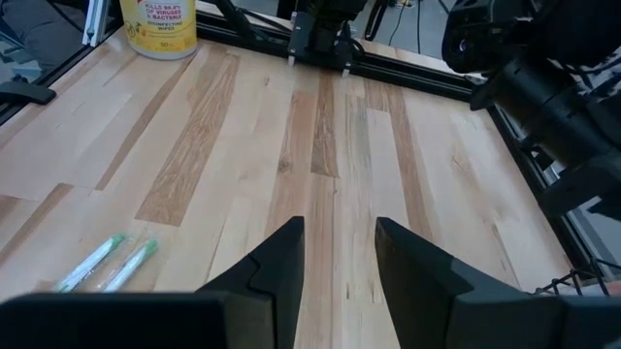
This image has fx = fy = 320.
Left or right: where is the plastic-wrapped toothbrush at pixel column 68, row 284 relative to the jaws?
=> left
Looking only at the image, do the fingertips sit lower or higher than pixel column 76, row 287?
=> higher
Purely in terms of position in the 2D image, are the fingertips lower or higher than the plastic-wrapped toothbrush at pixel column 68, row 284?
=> higher
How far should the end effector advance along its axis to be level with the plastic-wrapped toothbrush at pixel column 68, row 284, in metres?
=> about 0.12 metres
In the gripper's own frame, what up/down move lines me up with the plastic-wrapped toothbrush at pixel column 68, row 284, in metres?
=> 0.13 metres down
